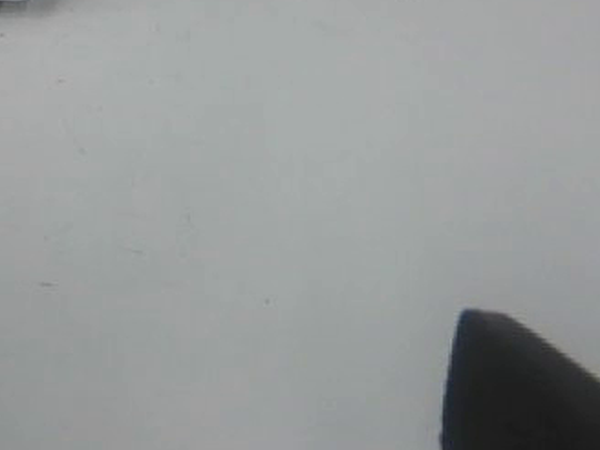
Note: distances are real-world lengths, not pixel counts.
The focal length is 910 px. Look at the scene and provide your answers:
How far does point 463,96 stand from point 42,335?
249 millimetres

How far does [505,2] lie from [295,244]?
0.709ft

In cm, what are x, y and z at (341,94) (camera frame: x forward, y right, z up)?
(48.5, 2.2, 6.9)

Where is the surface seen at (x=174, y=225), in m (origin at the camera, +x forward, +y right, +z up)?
(0.426, -0.059, -0.001)

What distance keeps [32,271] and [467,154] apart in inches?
8.62

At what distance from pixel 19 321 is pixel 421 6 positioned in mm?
293

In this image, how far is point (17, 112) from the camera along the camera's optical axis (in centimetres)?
46.5

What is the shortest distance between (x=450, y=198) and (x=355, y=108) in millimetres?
71

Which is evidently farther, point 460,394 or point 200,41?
point 200,41

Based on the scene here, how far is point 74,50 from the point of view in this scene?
0.497m

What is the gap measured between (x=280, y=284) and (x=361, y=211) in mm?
57

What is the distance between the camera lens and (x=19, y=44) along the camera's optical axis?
498 mm

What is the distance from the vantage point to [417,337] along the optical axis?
399mm

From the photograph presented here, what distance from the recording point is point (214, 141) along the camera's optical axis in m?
0.459

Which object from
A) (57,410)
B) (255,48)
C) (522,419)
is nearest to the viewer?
(522,419)

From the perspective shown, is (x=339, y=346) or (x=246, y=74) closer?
(x=339, y=346)

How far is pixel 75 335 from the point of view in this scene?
38.8 centimetres

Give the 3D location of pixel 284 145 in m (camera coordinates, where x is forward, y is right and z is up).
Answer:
(0.460, -0.008, 0.040)

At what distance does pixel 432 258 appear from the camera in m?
0.424

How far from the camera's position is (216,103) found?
476 millimetres

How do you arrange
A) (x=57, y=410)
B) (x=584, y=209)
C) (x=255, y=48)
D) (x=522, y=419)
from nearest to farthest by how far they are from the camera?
(x=522, y=419), (x=57, y=410), (x=584, y=209), (x=255, y=48)

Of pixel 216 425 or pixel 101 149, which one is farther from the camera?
pixel 101 149

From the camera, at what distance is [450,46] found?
513 millimetres
